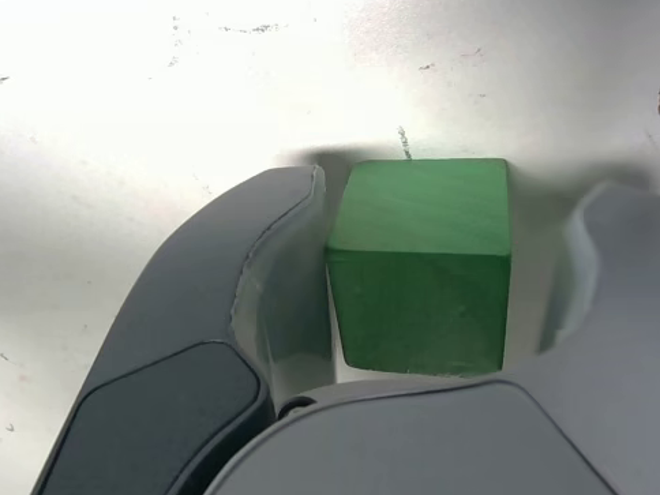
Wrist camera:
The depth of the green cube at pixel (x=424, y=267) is 0.11 meters.
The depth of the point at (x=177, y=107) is 0.15 meters.
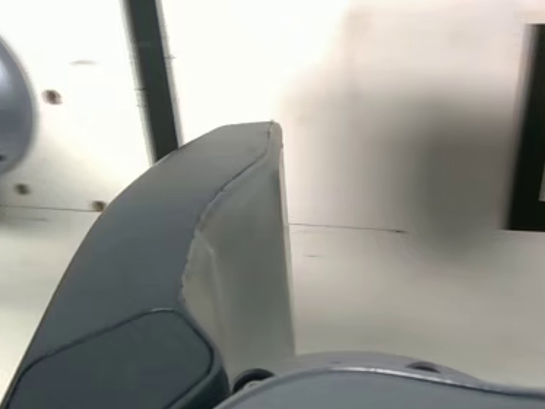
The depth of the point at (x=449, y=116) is 0.27 meters.
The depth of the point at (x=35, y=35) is 0.30 meters.
